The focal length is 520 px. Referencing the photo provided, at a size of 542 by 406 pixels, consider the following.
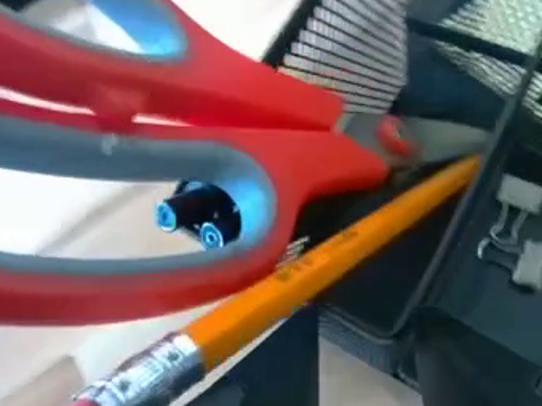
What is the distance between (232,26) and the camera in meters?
0.261

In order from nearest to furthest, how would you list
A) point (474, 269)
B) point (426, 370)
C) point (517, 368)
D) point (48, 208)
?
point (517, 368) → point (426, 370) → point (474, 269) → point (48, 208)

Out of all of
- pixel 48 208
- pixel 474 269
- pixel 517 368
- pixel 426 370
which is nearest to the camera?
pixel 517 368

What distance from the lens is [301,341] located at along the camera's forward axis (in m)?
0.086

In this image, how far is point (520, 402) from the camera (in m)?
0.061

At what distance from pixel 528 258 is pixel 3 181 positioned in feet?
0.766

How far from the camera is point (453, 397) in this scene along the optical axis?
0.078 meters

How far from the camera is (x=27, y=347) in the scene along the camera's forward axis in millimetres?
219

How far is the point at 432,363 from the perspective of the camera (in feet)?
0.287

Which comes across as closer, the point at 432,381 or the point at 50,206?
the point at 432,381

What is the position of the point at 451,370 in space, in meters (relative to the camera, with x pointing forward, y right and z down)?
(0.078, 0.029, 0.027)

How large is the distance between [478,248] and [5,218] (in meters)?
0.208

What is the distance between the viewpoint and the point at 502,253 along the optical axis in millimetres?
180

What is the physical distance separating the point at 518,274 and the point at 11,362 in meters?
0.203

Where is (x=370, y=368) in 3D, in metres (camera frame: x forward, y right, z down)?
(0.181, 0.036, 0.060)

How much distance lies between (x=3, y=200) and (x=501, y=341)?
0.736 ft

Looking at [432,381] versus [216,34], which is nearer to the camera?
[432,381]

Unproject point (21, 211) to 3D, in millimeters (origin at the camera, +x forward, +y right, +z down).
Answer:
(247, -113, 5)

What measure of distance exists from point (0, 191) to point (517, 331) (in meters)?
0.233

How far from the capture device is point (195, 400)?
67 mm

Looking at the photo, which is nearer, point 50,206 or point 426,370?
point 426,370

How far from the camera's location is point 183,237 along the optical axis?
0.221m
